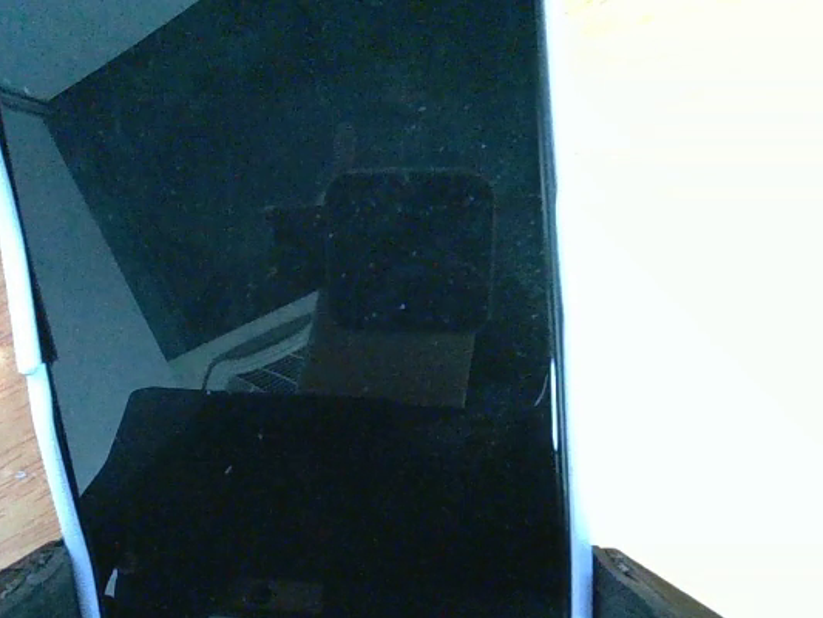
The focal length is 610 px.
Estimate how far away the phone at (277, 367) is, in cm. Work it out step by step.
Actual size ≈ 7.6 cm
Edge pixels: (29, 390), (560, 343)
Size in pixels = √((560 − 29)² + (390 − 343)²) = 533 px
Distance = focal length × actual size ÷ size in pixels = 610 × 7.6 ÷ 533 = 8.7 cm
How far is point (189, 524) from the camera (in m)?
0.09
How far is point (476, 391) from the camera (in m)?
0.09
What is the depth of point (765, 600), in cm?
10.8
